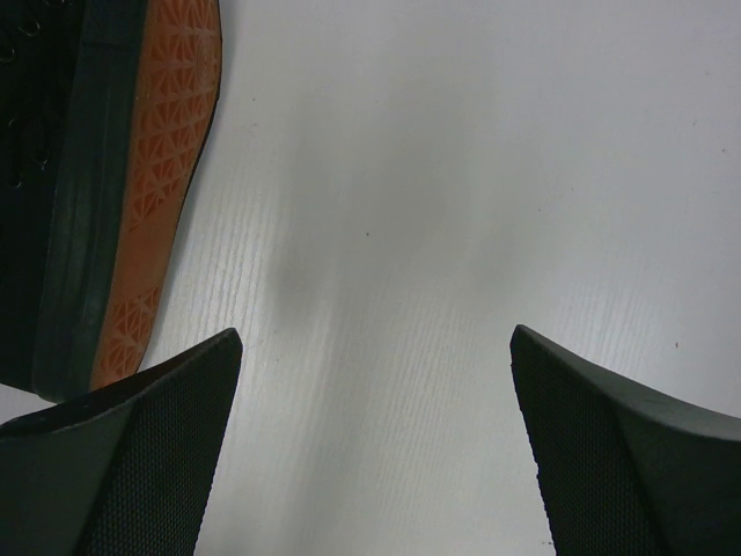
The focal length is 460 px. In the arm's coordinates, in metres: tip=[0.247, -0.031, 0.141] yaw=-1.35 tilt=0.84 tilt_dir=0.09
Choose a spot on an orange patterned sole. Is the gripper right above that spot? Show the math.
Orange patterned sole: at (178, 75)
Spot straight below the gripper: (342, 300)
Offset right in the image: about -0.078 m
Offset up in the image: about 0.107 m
Image right, in the arm's axes = (cos(yaw), sin(yaw)) = (cos(-1.35), sin(-1.35)) = (0.219, -0.976)
Image up, in the arm's axes = (-sin(yaw), cos(yaw)) = (0.976, 0.219)
Move = offset right * image right + offset up * image up = -0.078 * (0.219, -0.976) + 0.107 * (0.976, 0.219) = (0.087, 0.100) m
Target = tip + move = (0.247, -0.031) + (0.087, 0.100) = (0.334, 0.069) m
Length of the move = sqrt(0.087^2 + 0.100^2) = 0.133 m
Lined up (within 0.02 m)? 0.133 >= 0.02, so no
